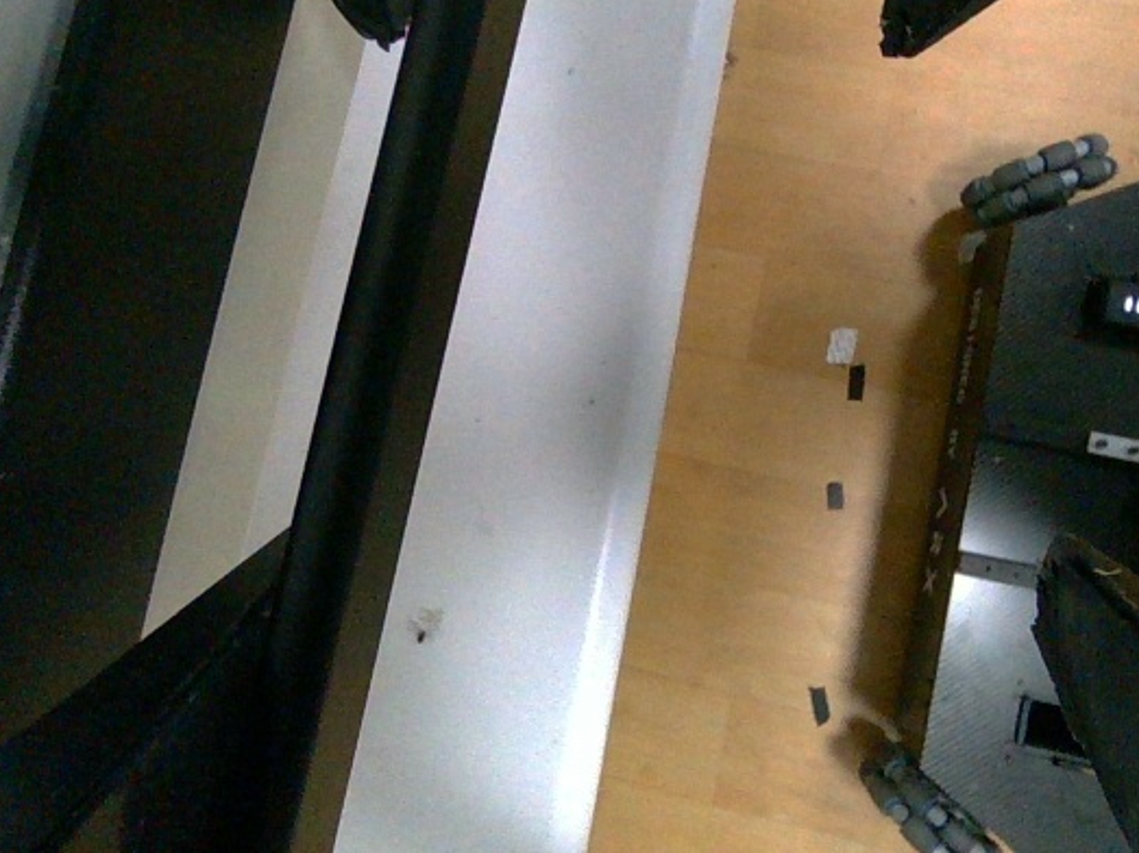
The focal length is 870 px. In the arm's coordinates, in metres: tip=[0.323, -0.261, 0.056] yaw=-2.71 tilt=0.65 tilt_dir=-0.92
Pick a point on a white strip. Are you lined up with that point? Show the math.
White strip: at (532, 460)
Going straight down, the gripper lands at: (714, 451)
Gap right in the image ≈ -0.047 m
Gap up in the image ≈ 0.004 m
Image right, in the arm's axes = (cos(yaw), sin(yaw)) = (cos(-2.71), sin(-2.71)) = (-0.908, -0.418)
Image up, in the arm's axes = (-sin(yaw), cos(yaw)) = (0.418, -0.908)
Move = gap right · image right + gap up · image up = -0.047 · (-0.908, -0.418) + 0.004 · (0.418, -0.908) = (0.044, 0.016) m
New position = tip + move = (0.323, -0.261) + (0.044, 0.016) = (0.367, -0.245) m
Distance to move = √(0.044² + 0.016²) = 0.047 m
Lined up (within 0.02 m)? 0.047 ≥ 0.02, so no
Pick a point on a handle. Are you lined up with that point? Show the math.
Handle: at (377, 355)
Going straight down, the gripper lands at: (714, 451)
Gap right in the image ≈ -0.024 m
Gap up in the image ≈ 0.017 m
Image right, in the arm's axes = (cos(yaw), sin(yaw)) = (cos(-2.71), sin(-2.71)) = (-0.908, -0.418)
Image up, in the arm's axes = (-sin(yaw), cos(yaw)) = (0.418, -0.908)
Move = gap right · image right + gap up · image up = -0.024 · (-0.908, -0.418) + 0.017 · (0.418, -0.908) = (0.029, -0.005) m
New position = tip + move = (0.323, -0.261) + (0.029, -0.005) = (0.352, -0.266) m
Distance to move = √(0.029² + (-0.005)²) = 0.029 m
Lined up (within 0.02 m)? 0.029 ≥ 0.02, so no
